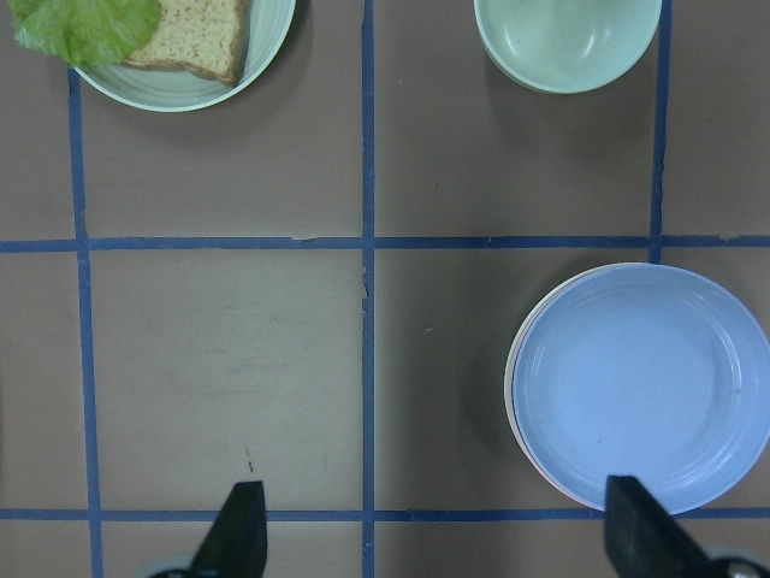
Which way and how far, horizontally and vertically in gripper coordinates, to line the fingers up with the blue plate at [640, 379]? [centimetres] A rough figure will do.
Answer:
right: 20 centimetres, down: 5 centimetres
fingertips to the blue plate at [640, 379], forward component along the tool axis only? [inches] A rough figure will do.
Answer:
12 inches
